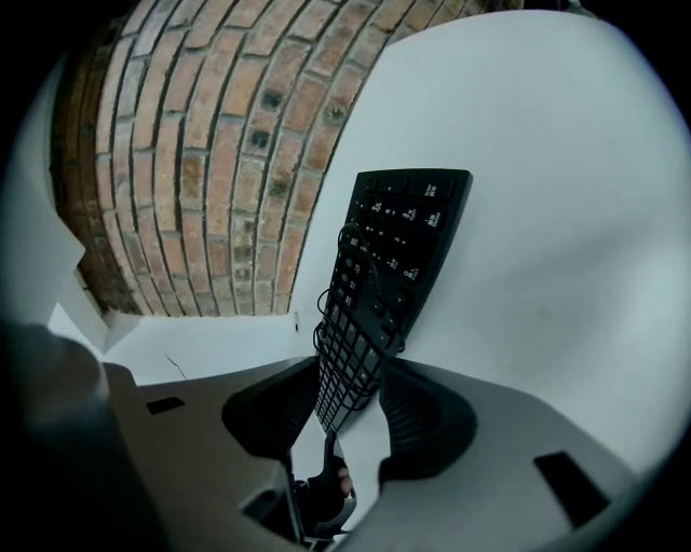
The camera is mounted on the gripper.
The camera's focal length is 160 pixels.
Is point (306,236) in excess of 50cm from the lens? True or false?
False.
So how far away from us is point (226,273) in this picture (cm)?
I'd estimate 35.1cm.
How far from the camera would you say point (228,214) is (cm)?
27.5cm from the camera.
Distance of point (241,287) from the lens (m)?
Looks like 0.394m.
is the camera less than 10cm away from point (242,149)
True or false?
False.
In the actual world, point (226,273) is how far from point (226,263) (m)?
That's roughly 0.030m.
